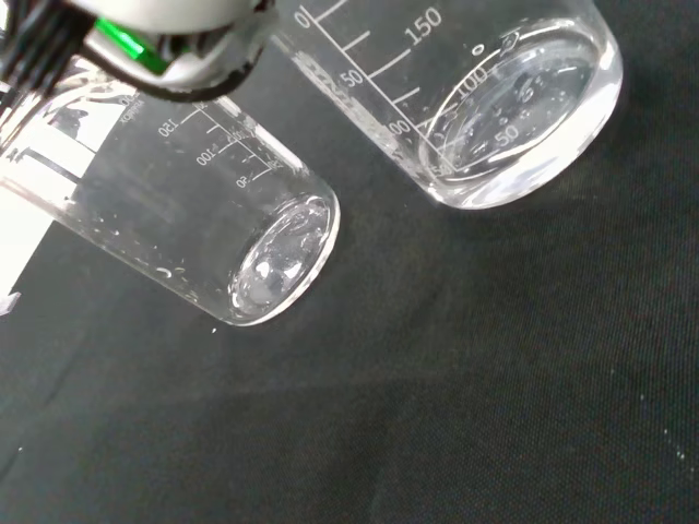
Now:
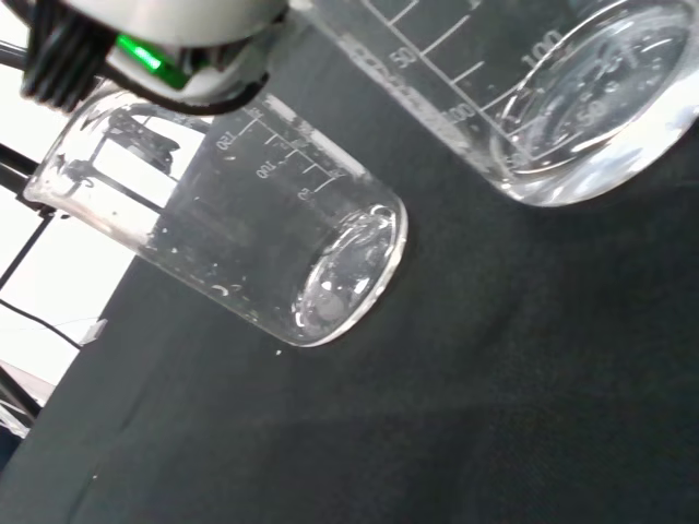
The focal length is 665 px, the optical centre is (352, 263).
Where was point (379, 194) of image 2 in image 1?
[315, 187]
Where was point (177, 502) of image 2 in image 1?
[112, 469]
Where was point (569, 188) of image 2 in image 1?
[484, 194]
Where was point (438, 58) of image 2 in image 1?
[382, 82]
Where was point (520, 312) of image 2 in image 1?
[440, 300]
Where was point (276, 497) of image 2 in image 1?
[215, 461]
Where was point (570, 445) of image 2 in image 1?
[478, 411]
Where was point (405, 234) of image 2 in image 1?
[338, 224]
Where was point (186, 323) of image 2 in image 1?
[113, 299]
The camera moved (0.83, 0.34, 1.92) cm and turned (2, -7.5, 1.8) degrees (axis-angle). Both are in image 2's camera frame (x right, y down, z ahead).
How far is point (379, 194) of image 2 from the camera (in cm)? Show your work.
Match in image 1: (315, 187)
Lens distortion: small
With the camera's turn undone = (315, 187) rotated by (-2, 7.5, -1.8) degrees = (400, 210)
Shift in x = 400 - 379 = 21 px
Pixels from centre = 400 - 352 = 48 px
Depth = (focal length × move right - pixels from centre × move ahead) / shift = (665 × 0.83 - 48 × 1.92) / 21 = (551.95 - 92.16) / 21 = 459.79 / 21 = 21.9 cm
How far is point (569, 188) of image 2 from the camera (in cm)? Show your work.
Match in image 1: (484, 194)
Lens distortion: small
With the camera's turn undone = (484, 194) rotated by (-2, 7.5, -1.8) degrees = (575, 210)
Shift in y = 210 - 188 = 22 px
Pixels from centre = 210 - 263 = -53 px
Depth = (focal length × move down - pixels from centre × move ahead) / shift = (665 × 0.34 - (-53) × 1.92) / 22 = (226.1 - (-101.76)) / 22 = 327.86 / 22 = 14.9 cm
